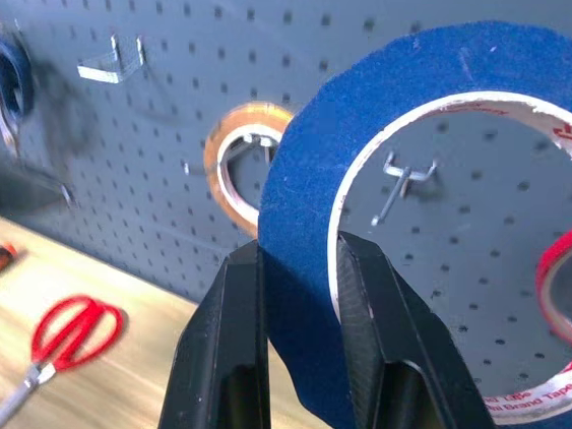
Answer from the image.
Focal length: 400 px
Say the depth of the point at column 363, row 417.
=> Approx. 71 millimetres.
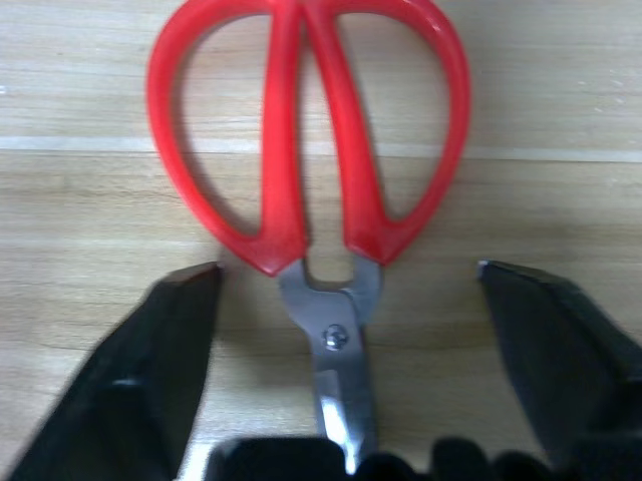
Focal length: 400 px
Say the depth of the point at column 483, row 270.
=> Approx. 105 millimetres.
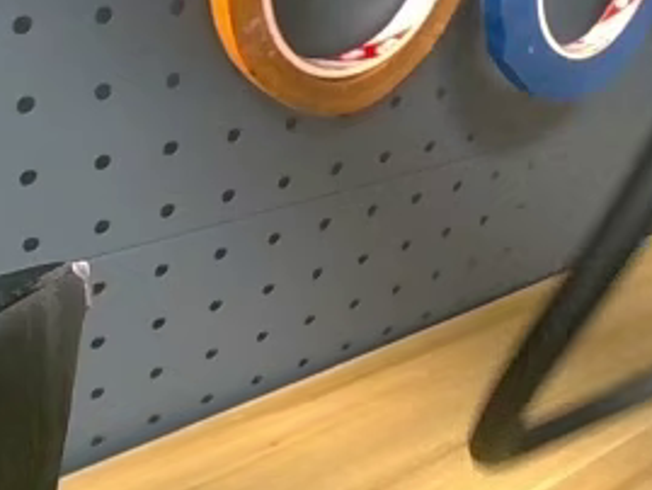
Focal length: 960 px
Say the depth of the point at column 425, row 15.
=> Approx. 334 millimetres.
